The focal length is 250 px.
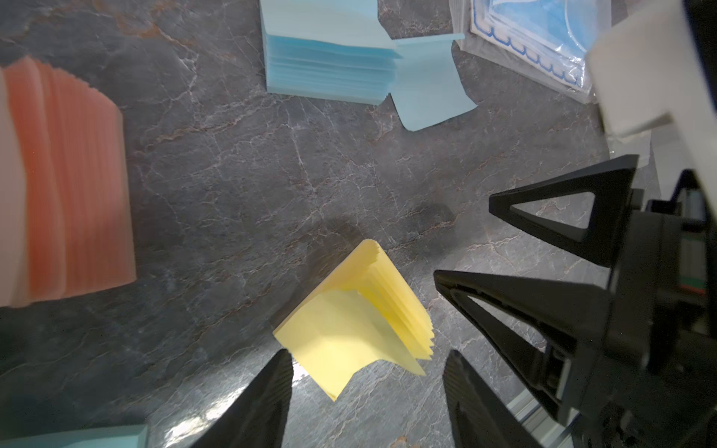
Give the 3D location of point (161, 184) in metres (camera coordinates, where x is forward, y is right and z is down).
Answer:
(0.124, -0.100, -0.017)

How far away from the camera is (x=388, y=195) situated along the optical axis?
0.18m

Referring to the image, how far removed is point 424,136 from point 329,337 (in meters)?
0.15

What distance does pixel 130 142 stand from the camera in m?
0.12

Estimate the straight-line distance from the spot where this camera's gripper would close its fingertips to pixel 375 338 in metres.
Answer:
0.03

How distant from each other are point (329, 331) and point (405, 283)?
0.05 meters

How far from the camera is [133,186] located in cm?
11.9

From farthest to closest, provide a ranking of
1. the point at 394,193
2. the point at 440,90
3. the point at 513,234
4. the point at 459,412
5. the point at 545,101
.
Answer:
the point at 545,101 → the point at 513,234 → the point at 440,90 → the point at 394,193 → the point at 459,412

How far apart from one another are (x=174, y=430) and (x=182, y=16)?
0.642ft

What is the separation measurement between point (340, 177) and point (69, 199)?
117mm

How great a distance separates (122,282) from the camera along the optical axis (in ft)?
0.34

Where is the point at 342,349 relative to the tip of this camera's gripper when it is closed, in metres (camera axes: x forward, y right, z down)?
(0.041, -0.012, 0.015)

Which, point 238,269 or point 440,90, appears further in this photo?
point 440,90

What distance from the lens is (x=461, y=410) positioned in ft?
0.26

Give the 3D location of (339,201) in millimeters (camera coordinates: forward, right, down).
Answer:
(162, -16, -13)

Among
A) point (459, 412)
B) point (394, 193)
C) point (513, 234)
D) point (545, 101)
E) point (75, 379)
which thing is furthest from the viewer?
point (545, 101)

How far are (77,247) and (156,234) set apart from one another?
0.04 meters

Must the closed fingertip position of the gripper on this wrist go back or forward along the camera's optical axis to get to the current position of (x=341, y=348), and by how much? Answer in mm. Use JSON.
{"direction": "forward", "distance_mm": 41}

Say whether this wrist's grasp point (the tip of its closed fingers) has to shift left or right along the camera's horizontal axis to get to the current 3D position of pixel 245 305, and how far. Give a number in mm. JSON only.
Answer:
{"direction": "left", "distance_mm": 64}

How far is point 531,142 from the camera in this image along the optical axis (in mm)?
251

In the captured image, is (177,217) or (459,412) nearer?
(459,412)

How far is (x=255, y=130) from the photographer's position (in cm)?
14.4

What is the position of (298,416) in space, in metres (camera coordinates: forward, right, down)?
(0.143, -0.038, 0.104)

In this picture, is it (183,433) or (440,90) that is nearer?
(183,433)

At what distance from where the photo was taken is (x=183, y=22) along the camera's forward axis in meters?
0.13

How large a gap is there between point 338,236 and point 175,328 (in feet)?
0.31

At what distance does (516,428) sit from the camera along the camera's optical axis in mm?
60
